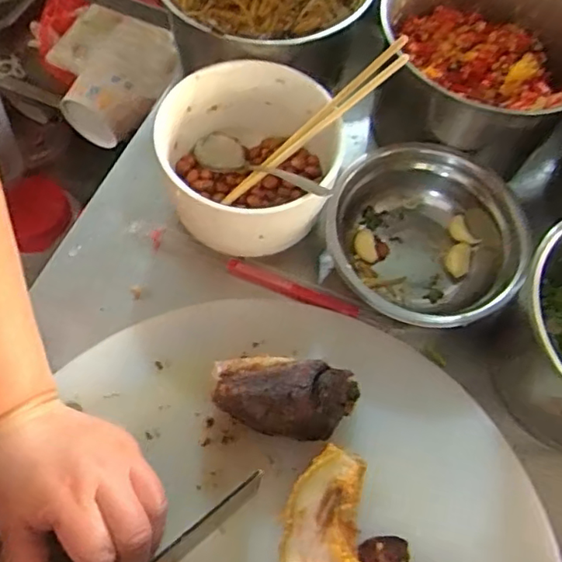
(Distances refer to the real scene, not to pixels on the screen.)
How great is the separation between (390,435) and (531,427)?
11.2cm

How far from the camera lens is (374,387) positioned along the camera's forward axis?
0.42 metres

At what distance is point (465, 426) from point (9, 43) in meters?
0.99

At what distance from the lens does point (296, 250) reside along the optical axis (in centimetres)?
49.2

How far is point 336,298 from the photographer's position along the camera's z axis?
0.46 m

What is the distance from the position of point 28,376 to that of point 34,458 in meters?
0.06

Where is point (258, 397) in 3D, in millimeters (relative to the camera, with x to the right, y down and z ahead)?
(-14, 73, 366)

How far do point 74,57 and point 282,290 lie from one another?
70.8 centimetres

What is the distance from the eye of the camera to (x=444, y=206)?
481 millimetres

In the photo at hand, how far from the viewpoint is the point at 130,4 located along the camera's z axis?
71.7 cm

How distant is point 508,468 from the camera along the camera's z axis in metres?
0.40

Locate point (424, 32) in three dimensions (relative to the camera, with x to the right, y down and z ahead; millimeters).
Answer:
(128, -220, 518)

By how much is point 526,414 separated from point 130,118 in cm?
67.8

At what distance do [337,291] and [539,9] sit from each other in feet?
1.00

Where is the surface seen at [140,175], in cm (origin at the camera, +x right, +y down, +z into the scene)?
(-12.5, -9.3, 51.9)

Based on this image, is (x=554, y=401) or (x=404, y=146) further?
(x=404, y=146)

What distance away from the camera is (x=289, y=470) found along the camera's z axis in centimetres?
39.0

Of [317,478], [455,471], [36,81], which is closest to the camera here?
[317,478]

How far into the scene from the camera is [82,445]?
0.33 metres

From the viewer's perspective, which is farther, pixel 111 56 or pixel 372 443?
pixel 111 56

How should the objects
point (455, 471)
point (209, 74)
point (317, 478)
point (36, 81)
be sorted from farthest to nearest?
point (36, 81)
point (209, 74)
point (455, 471)
point (317, 478)

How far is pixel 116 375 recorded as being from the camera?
1.357ft

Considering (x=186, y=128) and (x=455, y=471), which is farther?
(x=186, y=128)
